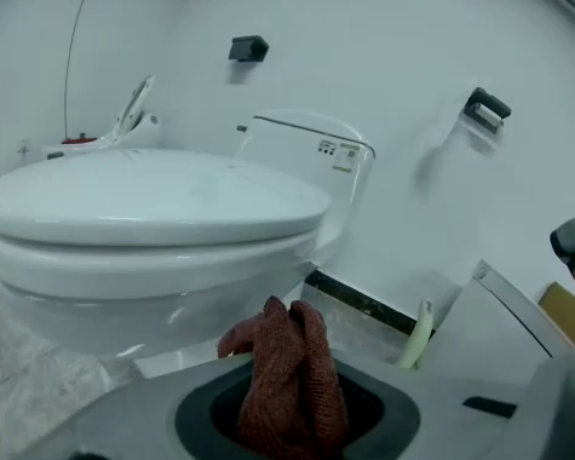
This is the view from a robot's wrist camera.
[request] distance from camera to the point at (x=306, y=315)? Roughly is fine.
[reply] 9 cm, roughly.
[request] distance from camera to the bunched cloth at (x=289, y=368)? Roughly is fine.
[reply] 7 cm, roughly.
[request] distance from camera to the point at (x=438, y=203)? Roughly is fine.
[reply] 64 cm, roughly.
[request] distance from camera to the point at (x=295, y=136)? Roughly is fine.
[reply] 50 cm, roughly.
